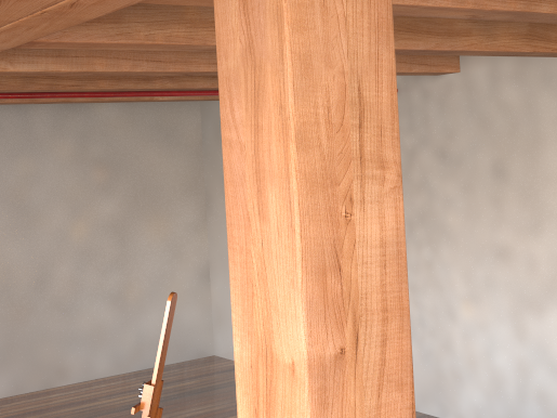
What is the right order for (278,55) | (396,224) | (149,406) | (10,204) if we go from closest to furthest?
(278,55) → (396,224) → (149,406) → (10,204)

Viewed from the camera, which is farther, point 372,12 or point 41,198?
point 41,198

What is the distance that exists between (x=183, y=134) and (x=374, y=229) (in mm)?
10092

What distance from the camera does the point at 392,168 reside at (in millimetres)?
2100

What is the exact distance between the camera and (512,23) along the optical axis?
650 centimetres

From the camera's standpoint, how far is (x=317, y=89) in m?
1.98

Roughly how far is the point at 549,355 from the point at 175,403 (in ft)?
13.5

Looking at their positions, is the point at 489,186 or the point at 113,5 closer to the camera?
the point at 113,5

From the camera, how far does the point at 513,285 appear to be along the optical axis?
7956 mm

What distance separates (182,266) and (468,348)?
4.62 m

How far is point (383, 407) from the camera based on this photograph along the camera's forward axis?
82.5 inches

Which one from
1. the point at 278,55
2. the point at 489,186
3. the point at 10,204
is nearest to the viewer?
the point at 278,55

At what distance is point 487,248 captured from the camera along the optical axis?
8166 mm

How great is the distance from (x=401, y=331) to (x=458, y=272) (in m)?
6.52

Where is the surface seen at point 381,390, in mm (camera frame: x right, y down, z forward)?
(223, 391, 2093)

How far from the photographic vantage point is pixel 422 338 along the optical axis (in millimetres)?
8976

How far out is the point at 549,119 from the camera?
7.46 metres

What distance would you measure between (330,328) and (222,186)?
9.88m

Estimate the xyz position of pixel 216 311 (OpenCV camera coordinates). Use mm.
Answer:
(-765, 1274, 12191)

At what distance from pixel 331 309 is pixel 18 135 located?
30.9 feet

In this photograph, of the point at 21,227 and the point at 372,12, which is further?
the point at 21,227

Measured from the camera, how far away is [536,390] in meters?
7.84

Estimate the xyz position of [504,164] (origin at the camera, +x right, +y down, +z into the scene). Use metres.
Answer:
(1.89, -0.37, 7.91)
